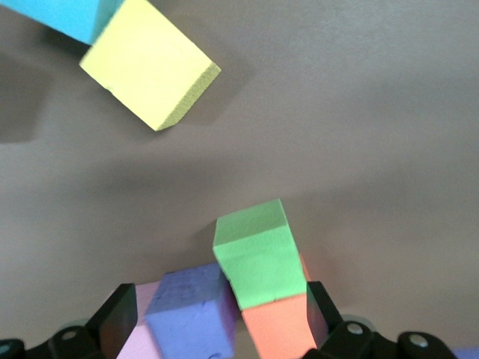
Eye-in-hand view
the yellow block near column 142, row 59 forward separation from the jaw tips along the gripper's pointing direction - 32mm.
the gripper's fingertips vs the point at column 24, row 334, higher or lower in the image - Higher.
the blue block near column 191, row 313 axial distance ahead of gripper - 61mm.
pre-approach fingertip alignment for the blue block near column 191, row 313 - 28mm left, 54mm down.
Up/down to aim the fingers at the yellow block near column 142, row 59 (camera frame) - Up.
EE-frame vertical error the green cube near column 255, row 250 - 3mm up.
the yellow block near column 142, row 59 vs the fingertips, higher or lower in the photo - Higher.
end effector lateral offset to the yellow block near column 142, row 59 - 50mm left.
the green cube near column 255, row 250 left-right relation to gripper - Right.
